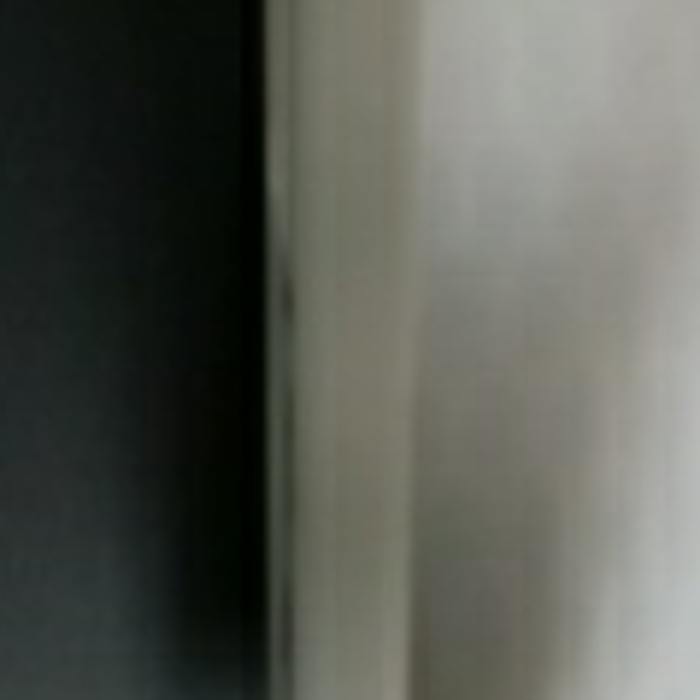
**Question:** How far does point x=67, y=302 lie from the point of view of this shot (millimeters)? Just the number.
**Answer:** 93

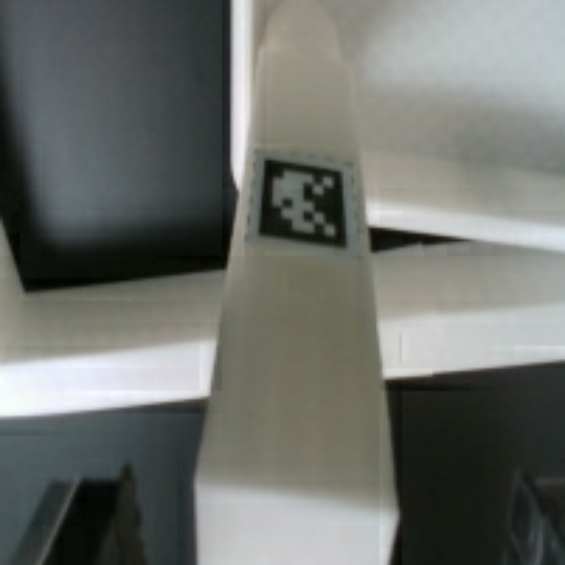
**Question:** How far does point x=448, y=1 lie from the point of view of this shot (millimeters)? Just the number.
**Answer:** 173

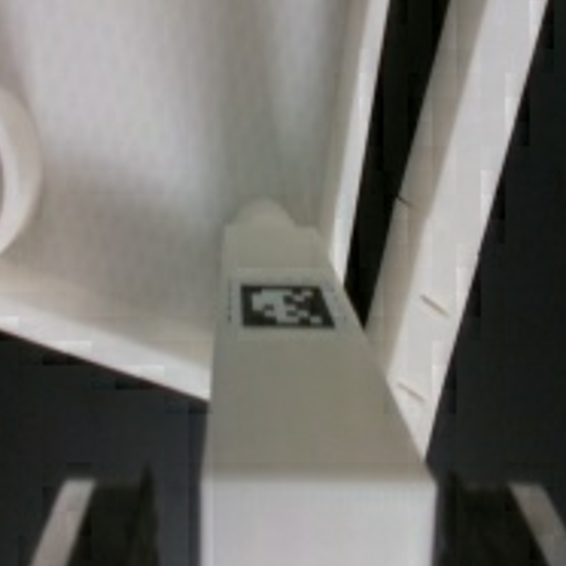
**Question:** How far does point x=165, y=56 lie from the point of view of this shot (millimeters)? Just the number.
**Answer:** 178

